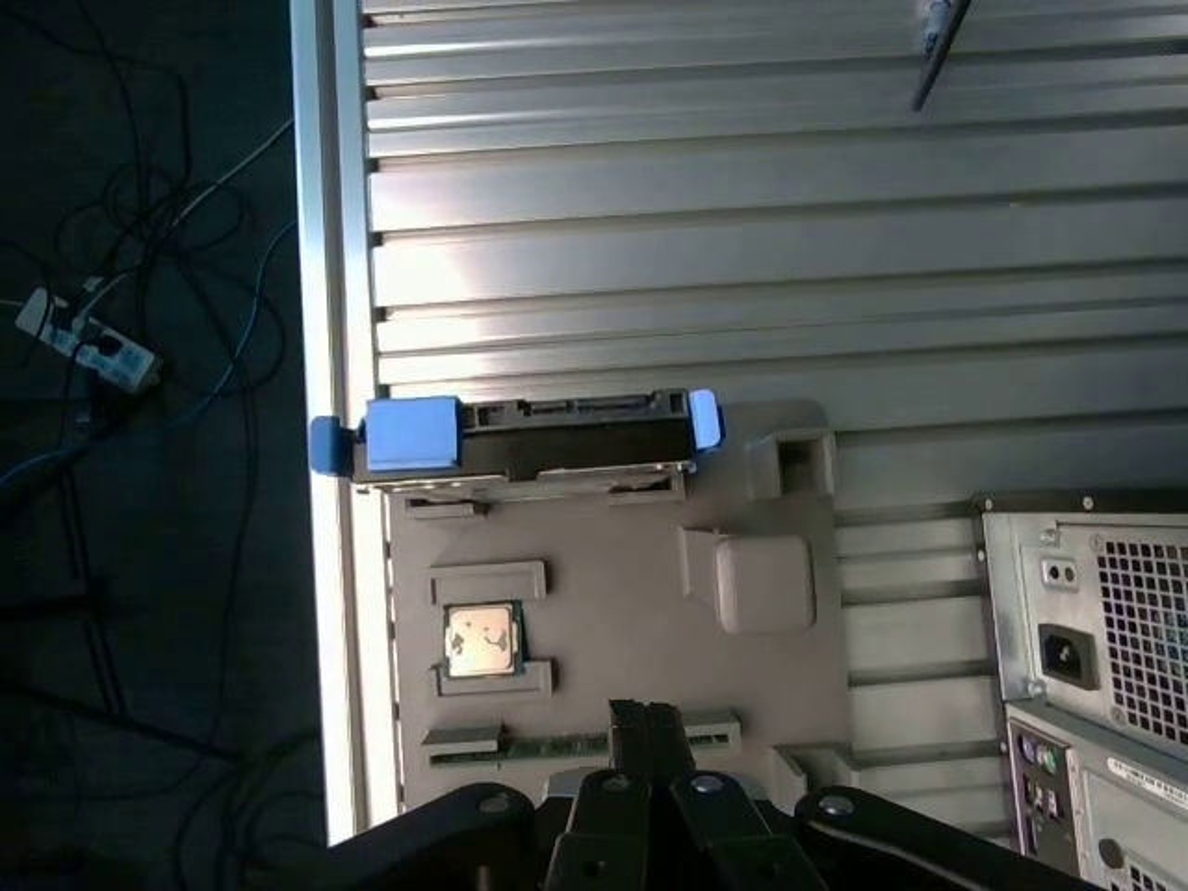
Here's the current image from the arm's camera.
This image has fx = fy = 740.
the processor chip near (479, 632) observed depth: 34.7 centimeters
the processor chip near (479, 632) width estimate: 3.5 centimeters
